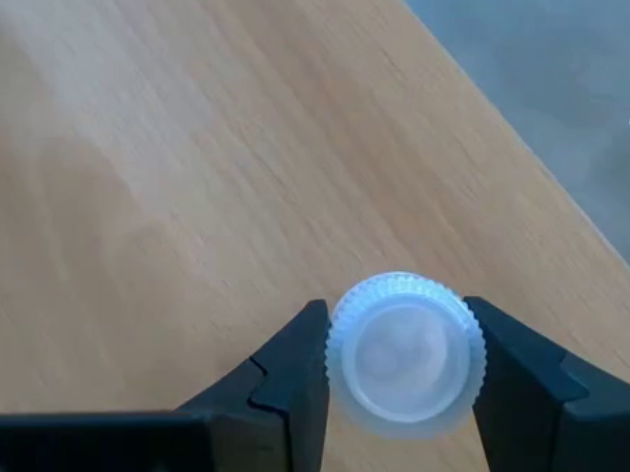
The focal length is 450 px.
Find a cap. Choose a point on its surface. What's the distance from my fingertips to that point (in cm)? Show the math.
Where the fingertips would meet: at (399, 319), depth ≈ 10.9 cm
Cap: at (406, 342), depth ≈ 8.7 cm
Ahead = object depth - fingertip depth = 8.7 - 10.9 = -2.2 cm
Right of the fingertips ≈ -0.1 cm
Down from the fingertips ≈ 0.1 cm
Total distance = √(ahead² + right² + down²) = √((-2.2)² + (-0.1)² + 0.1²) = 2.2 cm
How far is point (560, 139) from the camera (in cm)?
119.6
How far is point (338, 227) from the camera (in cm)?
15.6
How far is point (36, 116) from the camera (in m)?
0.150
